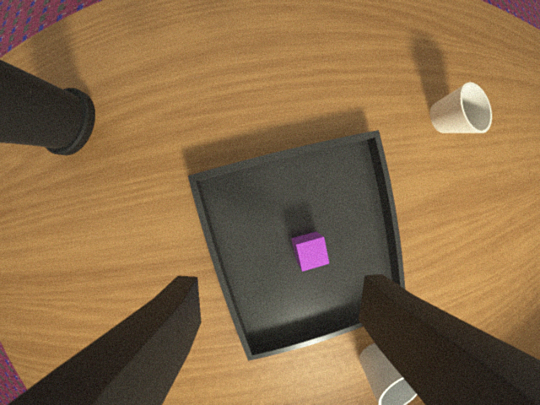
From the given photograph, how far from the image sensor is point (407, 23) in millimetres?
298

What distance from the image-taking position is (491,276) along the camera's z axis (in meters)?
0.349

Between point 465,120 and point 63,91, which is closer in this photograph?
point 63,91

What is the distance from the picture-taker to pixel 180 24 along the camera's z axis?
27.2 cm

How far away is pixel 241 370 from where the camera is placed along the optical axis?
31.6 cm

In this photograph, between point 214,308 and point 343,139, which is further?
point 214,308

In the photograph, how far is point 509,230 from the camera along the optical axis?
0.346 metres

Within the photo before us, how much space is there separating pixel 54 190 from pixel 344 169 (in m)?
0.387

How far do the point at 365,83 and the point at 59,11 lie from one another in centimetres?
178.2

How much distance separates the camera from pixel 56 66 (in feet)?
0.841

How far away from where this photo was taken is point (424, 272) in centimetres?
33.0

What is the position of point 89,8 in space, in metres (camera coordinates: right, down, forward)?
(-0.278, -0.298, 0.252)

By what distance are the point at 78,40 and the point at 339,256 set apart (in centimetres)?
48.1

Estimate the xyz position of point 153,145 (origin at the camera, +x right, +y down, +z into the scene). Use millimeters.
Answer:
(-138, -67, 283)

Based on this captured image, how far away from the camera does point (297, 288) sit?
0.309 metres

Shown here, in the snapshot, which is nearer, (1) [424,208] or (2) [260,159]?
(2) [260,159]

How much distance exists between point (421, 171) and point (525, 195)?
0.307 metres

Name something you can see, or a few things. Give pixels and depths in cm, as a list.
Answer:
- block (310, 251): 27.4 cm
- tray (286, 210): 30.0 cm
- cup (385, 378): 25.2 cm
